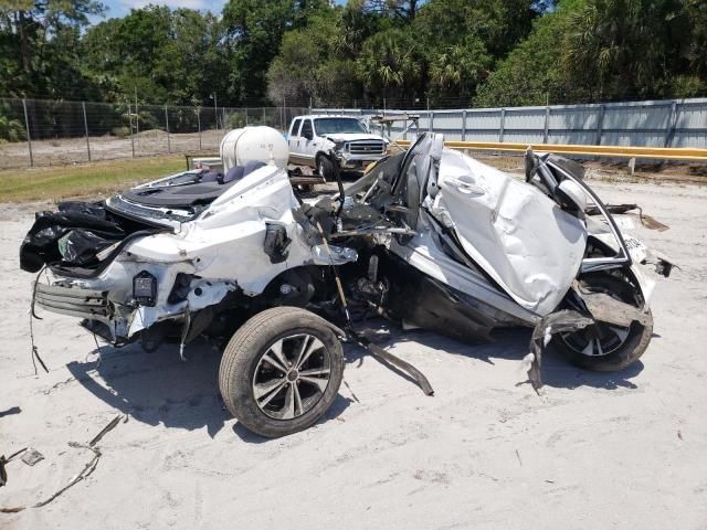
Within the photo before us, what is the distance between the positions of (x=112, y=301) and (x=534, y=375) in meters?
2.77

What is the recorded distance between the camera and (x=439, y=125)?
30281 millimetres

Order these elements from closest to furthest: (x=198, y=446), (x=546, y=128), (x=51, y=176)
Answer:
1. (x=198, y=446)
2. (x=51, y=176)
3. (x=546, y=128)

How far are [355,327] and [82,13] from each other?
51894mm

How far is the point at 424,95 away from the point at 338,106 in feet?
23.2

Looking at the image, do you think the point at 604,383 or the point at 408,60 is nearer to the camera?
the point at 604,383

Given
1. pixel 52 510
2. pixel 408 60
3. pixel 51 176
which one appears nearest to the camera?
pixel 52 510

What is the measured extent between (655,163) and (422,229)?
1891 cm

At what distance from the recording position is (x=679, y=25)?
68.0 ft

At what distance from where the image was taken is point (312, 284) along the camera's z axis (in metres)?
4.30

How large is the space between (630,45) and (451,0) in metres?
19.9

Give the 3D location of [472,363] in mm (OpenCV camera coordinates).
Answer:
(932, 776, 4699)

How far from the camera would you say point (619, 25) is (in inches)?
846

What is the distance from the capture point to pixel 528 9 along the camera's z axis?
128 feet

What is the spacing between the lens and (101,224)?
377cm

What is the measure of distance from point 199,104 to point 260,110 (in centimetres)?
2488

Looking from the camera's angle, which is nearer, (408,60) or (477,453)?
(477,453)

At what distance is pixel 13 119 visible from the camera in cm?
2686

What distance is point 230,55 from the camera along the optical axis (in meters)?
60.8

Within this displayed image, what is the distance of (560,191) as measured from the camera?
441cm

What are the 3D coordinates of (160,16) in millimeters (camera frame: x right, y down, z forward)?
(-21455, -27725, 66625)

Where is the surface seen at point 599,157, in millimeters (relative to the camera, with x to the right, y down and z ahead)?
(9238, -4048, 22500)

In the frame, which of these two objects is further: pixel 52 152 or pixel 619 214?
pixel 52 152
